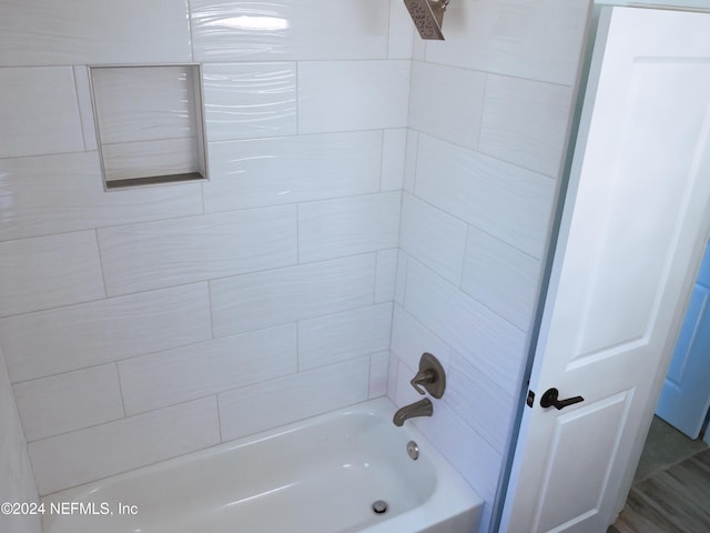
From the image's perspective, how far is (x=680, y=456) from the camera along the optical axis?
277 centimetres

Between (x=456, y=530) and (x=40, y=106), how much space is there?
72.7 inches

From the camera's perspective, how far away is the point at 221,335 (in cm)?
209

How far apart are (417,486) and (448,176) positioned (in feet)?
4.02

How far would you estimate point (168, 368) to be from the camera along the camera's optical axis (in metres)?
2.03

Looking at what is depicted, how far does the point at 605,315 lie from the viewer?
5.44 ft

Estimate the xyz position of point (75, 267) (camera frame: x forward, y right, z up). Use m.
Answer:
(1.75, -0.84, 0.00)

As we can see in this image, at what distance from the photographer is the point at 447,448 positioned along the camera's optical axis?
217cm

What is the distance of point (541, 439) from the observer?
5.71 feet

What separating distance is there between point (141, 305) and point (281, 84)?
845mm

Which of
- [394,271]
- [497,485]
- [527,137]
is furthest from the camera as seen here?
[394,271]

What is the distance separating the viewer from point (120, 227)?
1772 mm

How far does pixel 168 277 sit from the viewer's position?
1.91 m

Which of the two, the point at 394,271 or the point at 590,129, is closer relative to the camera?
the point at 590,129

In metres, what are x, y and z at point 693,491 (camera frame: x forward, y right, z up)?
(2.58, 1.51, -1.00)

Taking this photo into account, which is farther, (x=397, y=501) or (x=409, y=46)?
(x=397, y=501)

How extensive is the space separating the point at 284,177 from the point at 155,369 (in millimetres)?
799

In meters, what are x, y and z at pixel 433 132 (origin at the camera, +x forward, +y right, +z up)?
(1.96, 0.26, 0.45)

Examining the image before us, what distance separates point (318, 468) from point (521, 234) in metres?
1.41

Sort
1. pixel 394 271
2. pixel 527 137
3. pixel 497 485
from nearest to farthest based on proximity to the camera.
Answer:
pixel 527 137, pixel 497 485, pixel 394 271

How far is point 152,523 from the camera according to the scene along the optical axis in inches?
85.5

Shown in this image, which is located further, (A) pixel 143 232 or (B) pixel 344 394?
(B) pixel 344 394

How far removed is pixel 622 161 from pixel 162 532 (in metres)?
2.00
